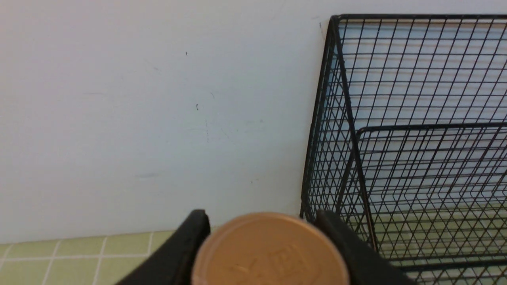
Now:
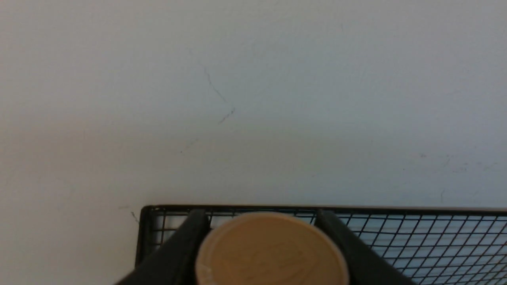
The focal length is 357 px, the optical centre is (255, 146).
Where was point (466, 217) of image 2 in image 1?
out of view
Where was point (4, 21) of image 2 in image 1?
out of view
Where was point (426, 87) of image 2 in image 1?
out of view
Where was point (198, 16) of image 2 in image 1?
out of view
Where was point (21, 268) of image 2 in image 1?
[243, 82]
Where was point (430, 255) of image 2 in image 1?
out of view
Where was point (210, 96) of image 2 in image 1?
out of view
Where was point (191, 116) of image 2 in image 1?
out of view
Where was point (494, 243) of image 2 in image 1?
out of view
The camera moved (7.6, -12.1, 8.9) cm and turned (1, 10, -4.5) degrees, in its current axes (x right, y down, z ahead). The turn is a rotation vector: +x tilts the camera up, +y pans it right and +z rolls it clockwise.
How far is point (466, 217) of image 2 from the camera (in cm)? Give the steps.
Same point in image 1: out of view, so can't triangulate
Estimated depth ≈ 26.9 cm
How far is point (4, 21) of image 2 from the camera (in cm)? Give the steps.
Same point in image 1: out of view, so can't triangulate
Estimated depth ≈ 12.6 cm
